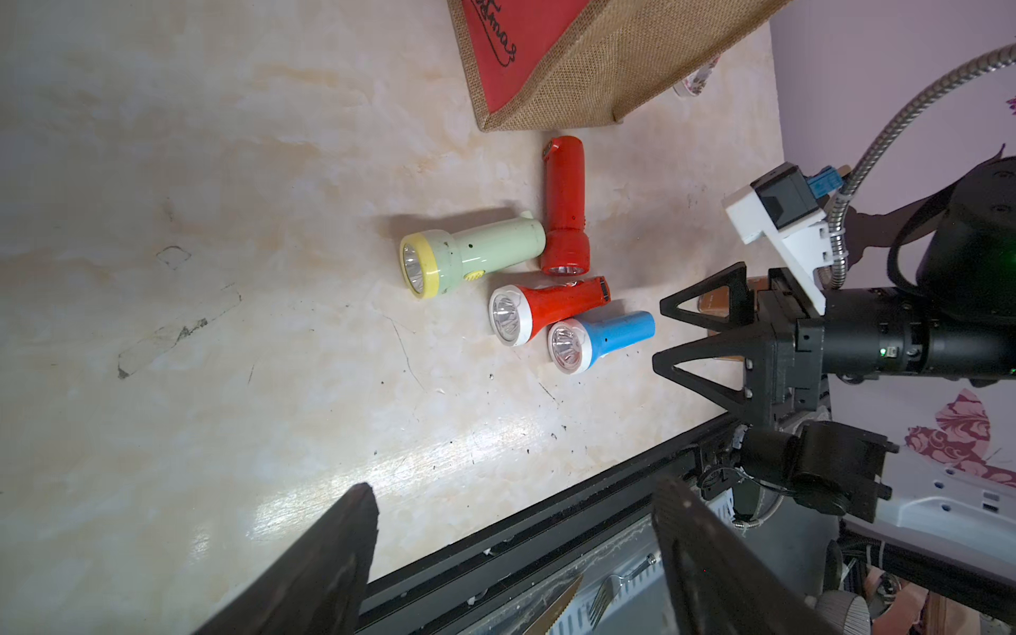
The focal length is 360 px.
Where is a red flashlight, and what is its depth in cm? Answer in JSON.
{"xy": [524, 309], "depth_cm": 27.7}
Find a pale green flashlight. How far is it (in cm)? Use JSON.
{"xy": [446, 259], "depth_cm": 24.7}
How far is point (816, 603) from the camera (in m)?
0.567
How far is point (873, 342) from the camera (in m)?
0.231
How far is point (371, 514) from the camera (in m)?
0.096
